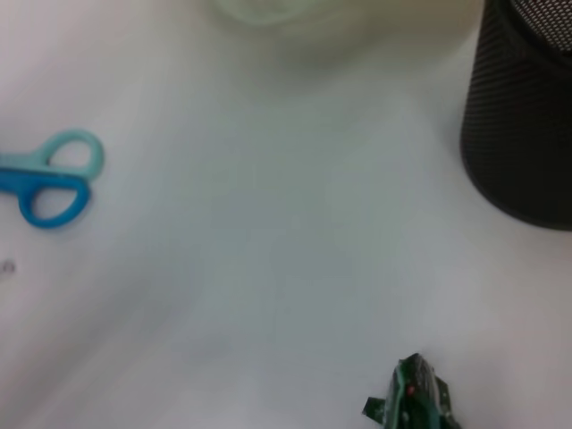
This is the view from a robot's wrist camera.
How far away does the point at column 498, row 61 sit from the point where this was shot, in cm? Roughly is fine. 16 cm.
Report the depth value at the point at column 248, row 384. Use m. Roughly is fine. 0.22 m.
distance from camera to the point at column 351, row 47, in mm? 269 mm.
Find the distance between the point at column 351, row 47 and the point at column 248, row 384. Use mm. 166 mm.
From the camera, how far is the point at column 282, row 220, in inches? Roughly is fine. 10 in.
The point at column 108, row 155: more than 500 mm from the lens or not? No.
